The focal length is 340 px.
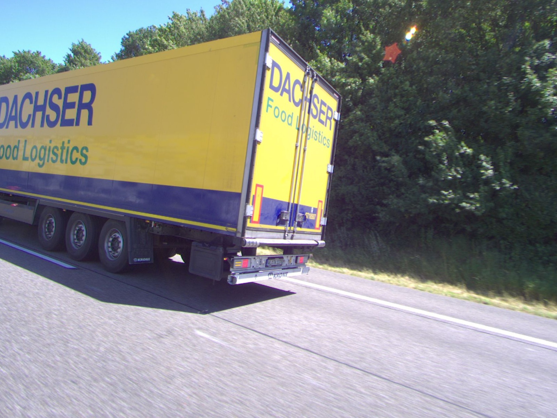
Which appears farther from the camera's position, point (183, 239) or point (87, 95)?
point (87, 95)

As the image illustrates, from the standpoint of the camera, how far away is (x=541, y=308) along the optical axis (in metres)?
8.76

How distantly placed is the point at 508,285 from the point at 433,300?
4.00 metres

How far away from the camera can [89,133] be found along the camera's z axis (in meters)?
7.30

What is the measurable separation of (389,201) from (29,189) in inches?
455

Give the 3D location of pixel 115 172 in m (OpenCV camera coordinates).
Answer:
(-3.07, -0.66, 6.64)

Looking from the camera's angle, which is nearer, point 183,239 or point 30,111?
point 183,239

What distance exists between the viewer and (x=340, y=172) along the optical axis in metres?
5.33

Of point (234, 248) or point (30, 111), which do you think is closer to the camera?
point (234, 248)

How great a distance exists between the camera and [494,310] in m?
7.85

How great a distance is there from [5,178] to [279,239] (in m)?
8.85

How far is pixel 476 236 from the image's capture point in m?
14.0

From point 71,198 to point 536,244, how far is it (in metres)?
14.9

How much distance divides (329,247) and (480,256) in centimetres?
1003

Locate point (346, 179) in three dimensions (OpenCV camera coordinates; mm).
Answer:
(1118, -459, 5580)

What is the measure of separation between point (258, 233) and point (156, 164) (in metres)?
2.48

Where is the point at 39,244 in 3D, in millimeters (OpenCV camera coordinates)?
(-6048, 869, 8917)

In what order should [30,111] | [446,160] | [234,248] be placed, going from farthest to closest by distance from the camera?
[446,160] → [30,111] → [234,248]

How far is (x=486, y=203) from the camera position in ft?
37.9

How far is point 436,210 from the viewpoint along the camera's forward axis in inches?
563

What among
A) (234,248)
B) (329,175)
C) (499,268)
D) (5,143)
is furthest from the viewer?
(499,268)

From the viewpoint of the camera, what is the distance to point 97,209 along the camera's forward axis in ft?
22.6

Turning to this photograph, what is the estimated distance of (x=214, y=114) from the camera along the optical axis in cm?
534
